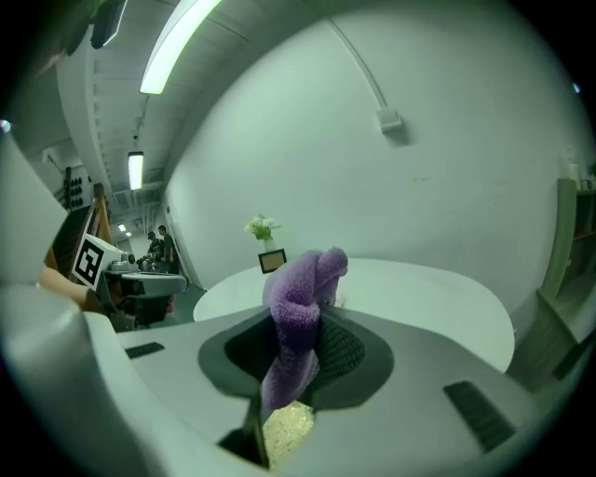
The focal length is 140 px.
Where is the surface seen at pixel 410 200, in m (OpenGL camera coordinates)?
(0.484, 0.159, -0.507)

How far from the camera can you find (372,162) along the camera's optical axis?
537 millimetres

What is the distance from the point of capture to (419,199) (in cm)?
48.6

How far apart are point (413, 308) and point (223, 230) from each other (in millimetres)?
1407

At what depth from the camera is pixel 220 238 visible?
1293mm

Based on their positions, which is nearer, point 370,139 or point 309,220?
point 370,139

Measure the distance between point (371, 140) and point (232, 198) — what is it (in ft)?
3.278

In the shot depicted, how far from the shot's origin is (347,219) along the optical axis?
668 millimetres

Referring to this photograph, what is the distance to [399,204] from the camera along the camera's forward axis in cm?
53.5

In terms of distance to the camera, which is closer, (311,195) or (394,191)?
(394,191)

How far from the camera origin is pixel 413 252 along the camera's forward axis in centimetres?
55.0

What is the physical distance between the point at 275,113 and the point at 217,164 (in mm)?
658

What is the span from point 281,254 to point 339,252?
0.647 m

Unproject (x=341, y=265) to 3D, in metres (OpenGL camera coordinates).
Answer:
(0.032, -0.022, -0.103)

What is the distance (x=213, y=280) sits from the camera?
5.722 ft

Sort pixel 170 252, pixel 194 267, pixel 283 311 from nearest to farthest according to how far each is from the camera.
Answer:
pixel 283 311 → pixel 194 267 → pixel 170 252

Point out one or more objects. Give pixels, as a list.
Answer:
- cloth (298, 318)

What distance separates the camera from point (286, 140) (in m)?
0.685
